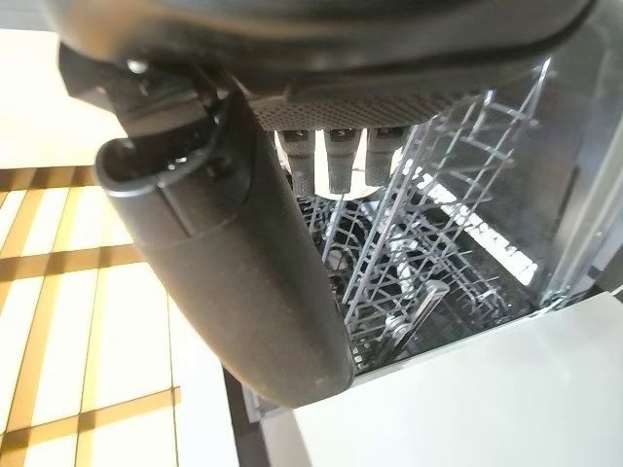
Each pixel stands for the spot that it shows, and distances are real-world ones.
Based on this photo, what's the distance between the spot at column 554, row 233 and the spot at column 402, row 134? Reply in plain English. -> Around 39.3 cm.
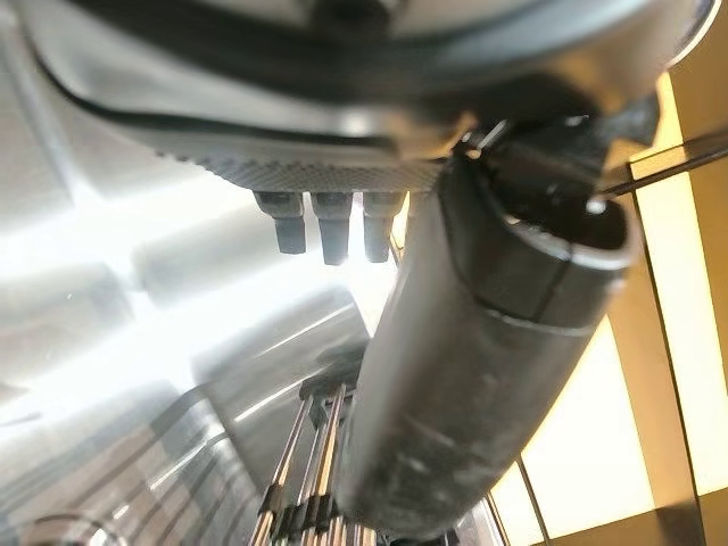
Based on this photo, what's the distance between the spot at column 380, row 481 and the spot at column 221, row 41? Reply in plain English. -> Around 9.3 cm.
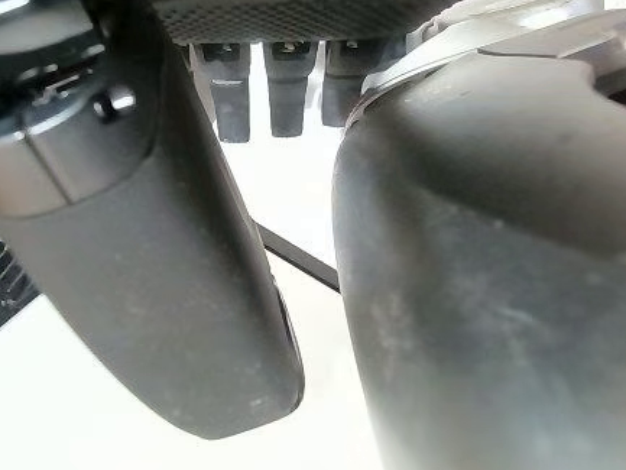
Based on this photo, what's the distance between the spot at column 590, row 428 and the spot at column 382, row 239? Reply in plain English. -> Around 3.5 cm.
